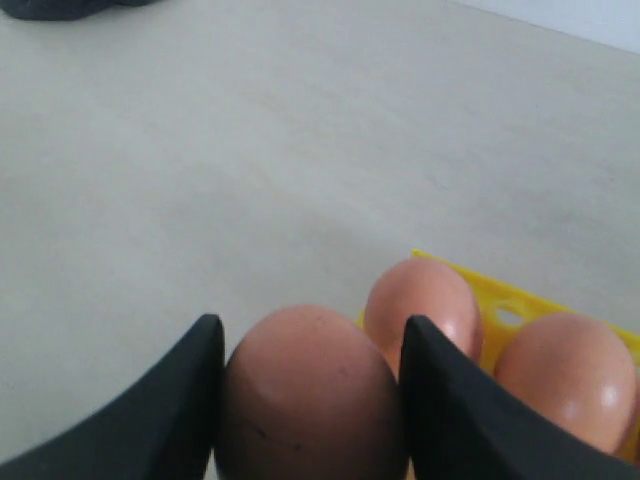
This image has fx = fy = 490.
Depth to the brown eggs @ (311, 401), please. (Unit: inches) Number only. 3.6
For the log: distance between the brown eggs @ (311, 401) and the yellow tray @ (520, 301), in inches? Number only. 6.2
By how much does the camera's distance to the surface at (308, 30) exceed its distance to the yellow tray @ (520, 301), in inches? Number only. 12.3
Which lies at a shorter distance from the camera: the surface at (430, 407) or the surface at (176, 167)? surface at (430, 407)
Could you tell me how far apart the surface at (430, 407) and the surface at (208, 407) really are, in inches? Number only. 1.7
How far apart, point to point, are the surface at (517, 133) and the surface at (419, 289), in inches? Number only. 9.9
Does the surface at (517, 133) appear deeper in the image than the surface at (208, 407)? Yes.
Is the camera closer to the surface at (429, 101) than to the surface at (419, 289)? No.
